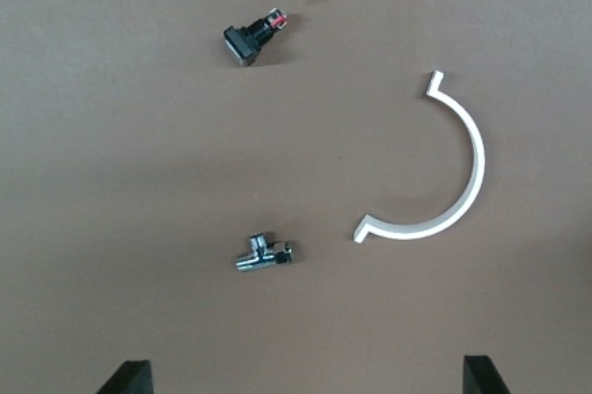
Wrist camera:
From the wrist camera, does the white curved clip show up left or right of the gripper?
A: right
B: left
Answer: A: right
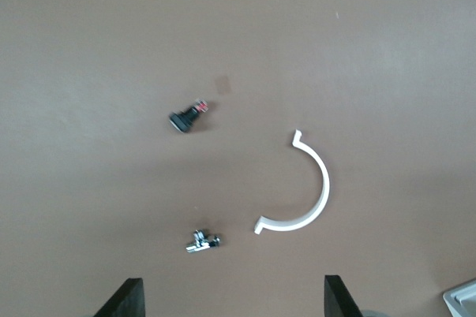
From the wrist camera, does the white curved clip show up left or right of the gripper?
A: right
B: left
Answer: A: right
